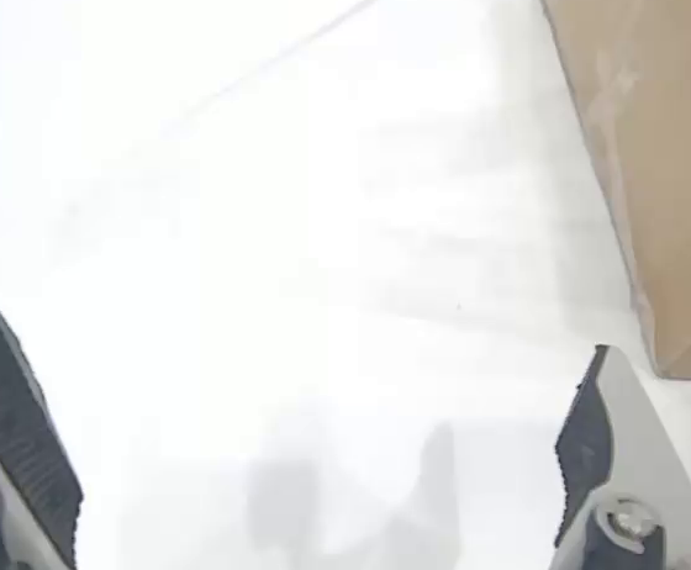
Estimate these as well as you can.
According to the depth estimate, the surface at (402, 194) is 10.9 inches from the camera.
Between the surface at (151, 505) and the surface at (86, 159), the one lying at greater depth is the surface at (86, 159).
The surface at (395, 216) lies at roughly 10.7 inches from the camera.
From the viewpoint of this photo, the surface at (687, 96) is 7.9 inches away.
